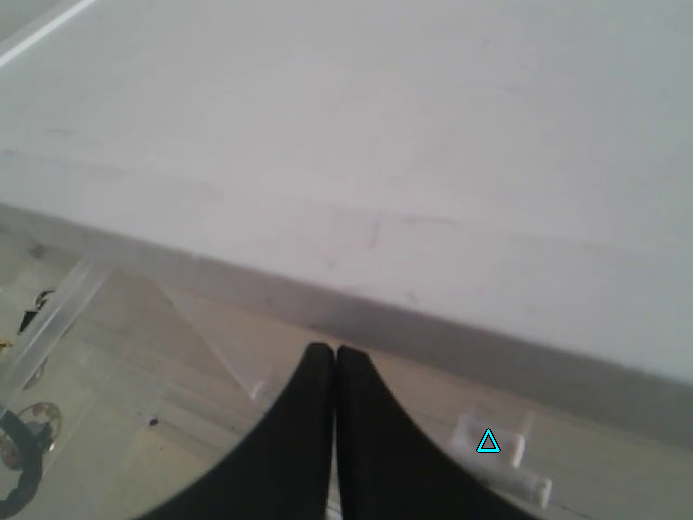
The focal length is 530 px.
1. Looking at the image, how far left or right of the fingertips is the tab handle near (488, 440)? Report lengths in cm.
3.3 centimeters to the right
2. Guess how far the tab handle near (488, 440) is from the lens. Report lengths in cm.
12.0 centimeters
